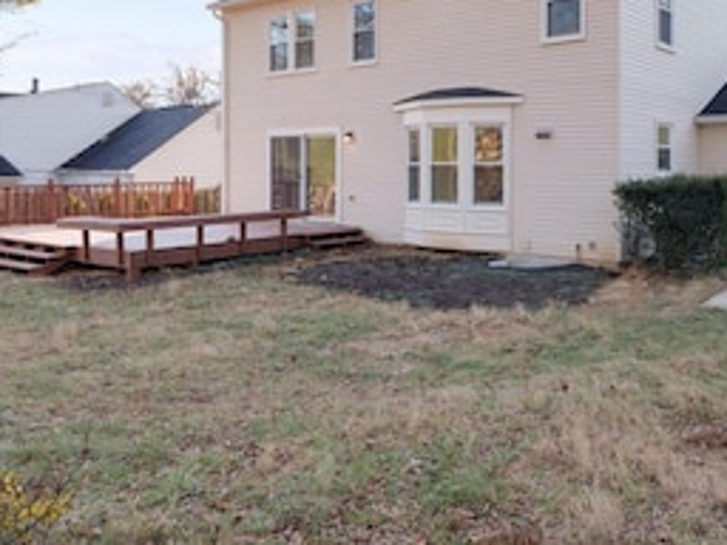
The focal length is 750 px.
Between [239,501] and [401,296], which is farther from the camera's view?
[401,296]

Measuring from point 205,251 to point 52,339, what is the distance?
4831 mm

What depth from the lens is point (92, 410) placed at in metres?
5.81

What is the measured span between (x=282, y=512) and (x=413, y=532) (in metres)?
0.68

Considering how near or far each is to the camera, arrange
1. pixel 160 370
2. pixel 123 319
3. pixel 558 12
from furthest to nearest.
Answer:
pixel 558 12, pixel 123 319, pixel 160 370

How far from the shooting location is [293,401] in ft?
18.7

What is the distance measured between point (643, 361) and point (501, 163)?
21.8ft

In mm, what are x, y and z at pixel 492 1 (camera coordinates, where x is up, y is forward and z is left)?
(4593, 12049, -2208)

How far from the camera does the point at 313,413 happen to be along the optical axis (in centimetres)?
540

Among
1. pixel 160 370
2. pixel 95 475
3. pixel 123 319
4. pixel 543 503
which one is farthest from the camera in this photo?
pixel 123 319

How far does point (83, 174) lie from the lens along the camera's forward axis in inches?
1132

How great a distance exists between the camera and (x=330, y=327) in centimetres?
801

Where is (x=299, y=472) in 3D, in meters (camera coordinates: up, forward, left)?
(-1.06, 4.43, 0.29)

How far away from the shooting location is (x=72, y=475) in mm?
4641

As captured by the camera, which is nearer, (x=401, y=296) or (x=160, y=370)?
(x=160, y=370)

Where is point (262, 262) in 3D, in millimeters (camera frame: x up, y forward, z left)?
(245, 12880, 1491)

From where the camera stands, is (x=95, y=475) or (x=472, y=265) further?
(x=472, y=265)

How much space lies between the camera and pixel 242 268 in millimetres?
12411

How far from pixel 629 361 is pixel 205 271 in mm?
7715

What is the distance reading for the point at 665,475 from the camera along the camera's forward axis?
391cm

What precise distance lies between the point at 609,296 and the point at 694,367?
3231 millimetres

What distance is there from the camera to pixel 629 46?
10653mm

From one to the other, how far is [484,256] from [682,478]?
8639mm
